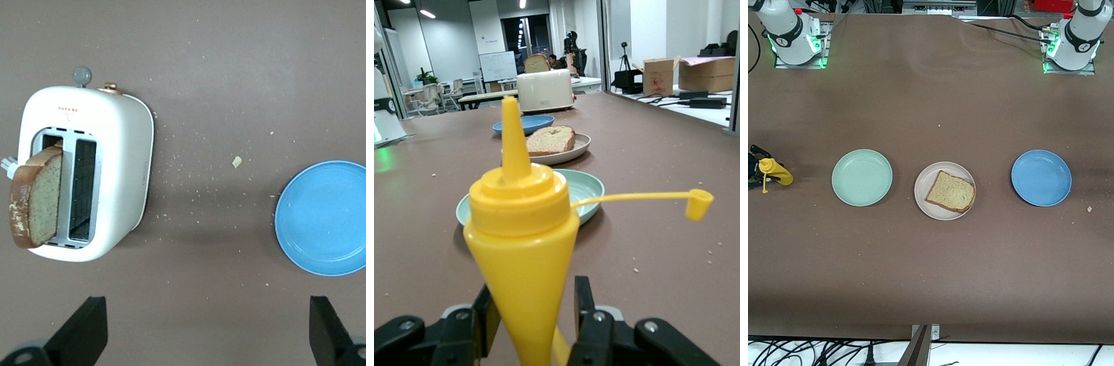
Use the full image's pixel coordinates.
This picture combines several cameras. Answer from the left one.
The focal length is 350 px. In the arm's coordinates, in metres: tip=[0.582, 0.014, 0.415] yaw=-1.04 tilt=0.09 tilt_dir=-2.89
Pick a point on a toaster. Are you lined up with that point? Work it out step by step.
Toaster: at (113, 171)
Where the gripper would land: (230, 166)
Gap right in the picture ≈ -0.141 m
Gap up in the picture ≈ 0.023 m
Picture right, in the arm's axes = (cos(yaw), sin(yaw)) = (cos(-1.04), sin(-1.04)) = (0.506, -0.862)
Picture up, in the arm's axes = (-sin(yaw), cos(yaw)) = (0.862, 0.506)
Move = gap right × picture right + gap up × picture up = -0.141 × (0.506, -0.862) + 0.023 × (0.862, 0.506) = (-0.052, 0.133) m
New position = tip + move = (0.582, 0.014) + (-0.052, 0.133) = (0.530, 0.147) m
Length of the move = √((-0.052)² + 0.133²) = 0.143 m
Lined up (within 0.02 m)? 0.143 ≥ 0.02, so no
